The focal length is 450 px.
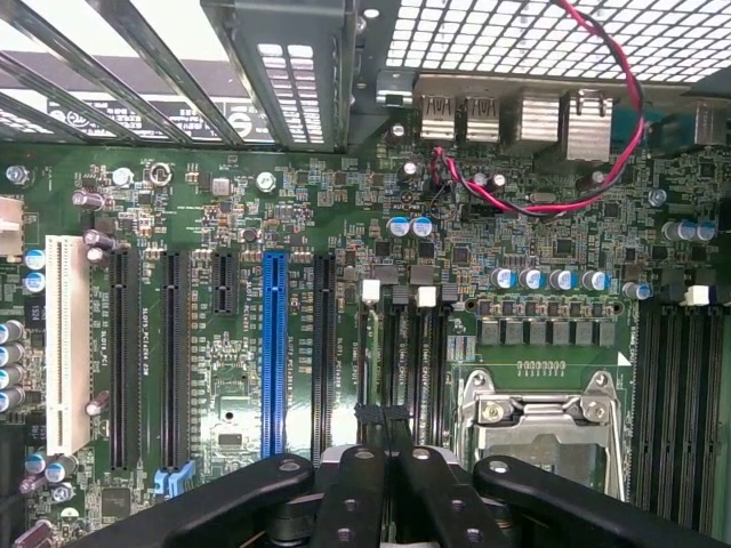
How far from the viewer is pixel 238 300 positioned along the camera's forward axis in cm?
18.9

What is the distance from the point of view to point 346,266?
0.191 metres

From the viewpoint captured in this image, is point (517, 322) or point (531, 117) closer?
point (531, 117)

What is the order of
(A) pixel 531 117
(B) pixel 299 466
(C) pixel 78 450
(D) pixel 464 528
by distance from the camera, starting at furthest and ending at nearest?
(C) pixel 78 450 → (A) pixel 531 117 → (B) pixel 299 466 → (D) pixel 464 528

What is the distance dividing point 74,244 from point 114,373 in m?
0.053

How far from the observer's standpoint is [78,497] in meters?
0.189

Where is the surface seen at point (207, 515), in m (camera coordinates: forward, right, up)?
(0.080, -0.028, -0.042)

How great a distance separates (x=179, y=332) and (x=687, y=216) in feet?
0.747

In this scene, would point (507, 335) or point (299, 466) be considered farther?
point (507, 335)

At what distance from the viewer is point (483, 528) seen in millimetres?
75

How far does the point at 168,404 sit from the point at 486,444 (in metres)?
0.134

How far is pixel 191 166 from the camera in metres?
0.186

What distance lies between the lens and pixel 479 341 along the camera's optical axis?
0.196 m

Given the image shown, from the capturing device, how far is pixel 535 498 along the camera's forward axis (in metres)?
0.090

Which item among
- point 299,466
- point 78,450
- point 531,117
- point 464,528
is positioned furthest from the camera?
point 78,450

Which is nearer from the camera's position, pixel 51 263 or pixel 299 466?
pixel 299 466

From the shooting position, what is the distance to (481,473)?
3.86 inches

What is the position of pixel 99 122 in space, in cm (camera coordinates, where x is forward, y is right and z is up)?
(15.8, -9.4, 5.6)

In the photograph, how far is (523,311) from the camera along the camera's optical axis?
0.643 feet

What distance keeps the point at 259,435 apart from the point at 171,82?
0.140 m

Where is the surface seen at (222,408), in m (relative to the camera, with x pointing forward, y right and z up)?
(0.191, -0.061, -0.055)

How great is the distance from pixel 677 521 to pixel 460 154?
193 mm

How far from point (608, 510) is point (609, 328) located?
0.128 m
